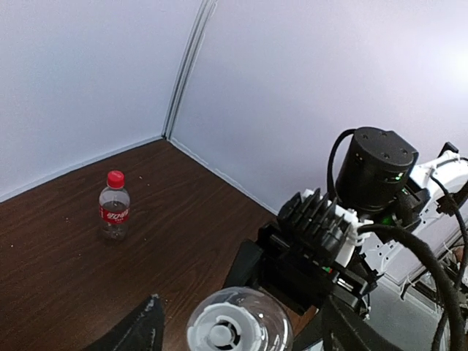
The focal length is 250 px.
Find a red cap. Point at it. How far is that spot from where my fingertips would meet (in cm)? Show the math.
Where the fingertips would meet: at (243, 310), depth ~ 9.3 cm
Red cap: at (115, 178), depth ~ 38.6 cm
Ahead = object depth - fingertip depth = 38.6 - 9.3 = 29.3 cm
Right of the fingertips ~ -21.5 cm
Down from the fingertips ~ -6.2 cm
Distance = sqrt(ahead**2 + right**2 + down**2) = sqrt(29.3**2 + (-21.5)**2 + (-6.2)**2) = 36.9 cm
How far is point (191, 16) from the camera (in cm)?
64.2
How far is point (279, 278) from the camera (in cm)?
18.8
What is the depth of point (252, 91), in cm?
70.0
